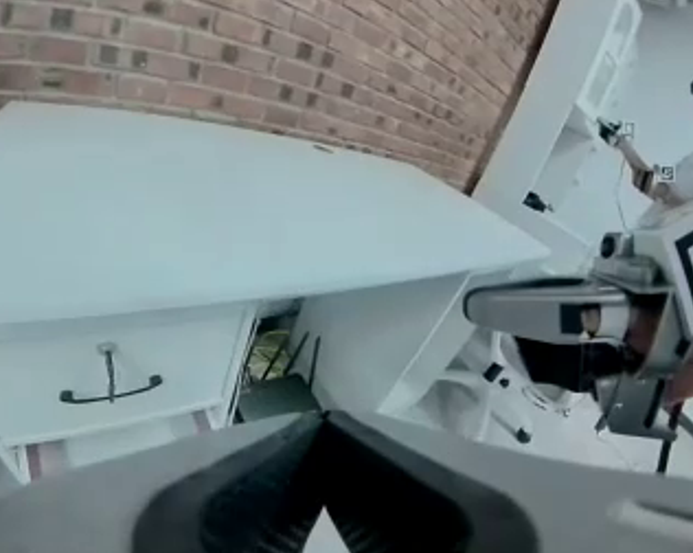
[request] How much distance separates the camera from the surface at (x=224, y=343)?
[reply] roughly 393 mm
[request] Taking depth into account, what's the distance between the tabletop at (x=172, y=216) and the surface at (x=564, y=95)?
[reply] roughly 1683 mm
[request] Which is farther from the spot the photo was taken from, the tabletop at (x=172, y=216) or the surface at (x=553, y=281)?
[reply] the tabletop at (x=172, y=216)
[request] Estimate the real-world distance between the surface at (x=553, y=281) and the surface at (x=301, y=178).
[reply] roughly 475 mm
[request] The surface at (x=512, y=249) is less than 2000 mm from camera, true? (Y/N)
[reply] Y
